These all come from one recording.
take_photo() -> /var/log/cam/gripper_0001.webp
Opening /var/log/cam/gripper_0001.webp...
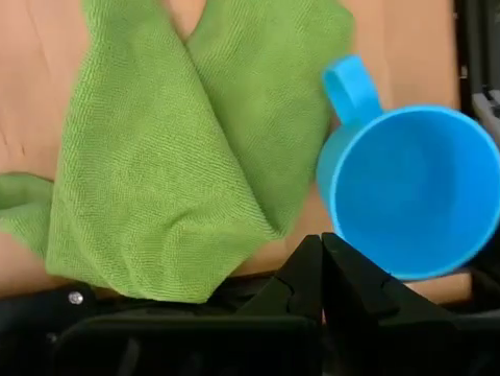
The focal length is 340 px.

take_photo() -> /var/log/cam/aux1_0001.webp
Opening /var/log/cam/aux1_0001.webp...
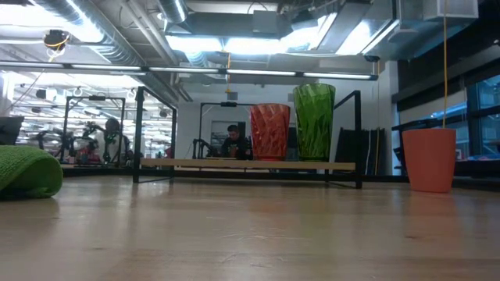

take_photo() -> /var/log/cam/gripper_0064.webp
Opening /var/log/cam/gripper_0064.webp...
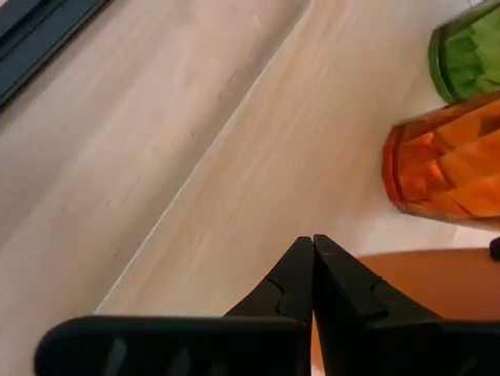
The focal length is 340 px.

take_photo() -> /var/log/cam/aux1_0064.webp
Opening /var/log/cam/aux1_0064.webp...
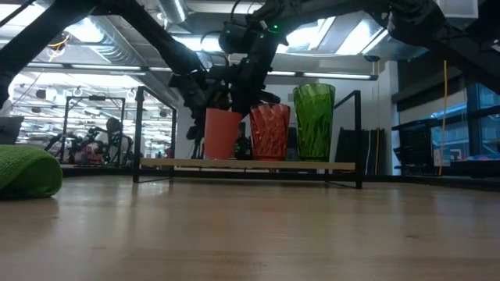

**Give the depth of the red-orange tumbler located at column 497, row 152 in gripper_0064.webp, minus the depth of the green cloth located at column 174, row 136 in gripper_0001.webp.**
-5.9 cm

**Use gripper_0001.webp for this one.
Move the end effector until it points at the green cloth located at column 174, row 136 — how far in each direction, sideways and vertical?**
7.9 cm to the left / 1.5 cm up

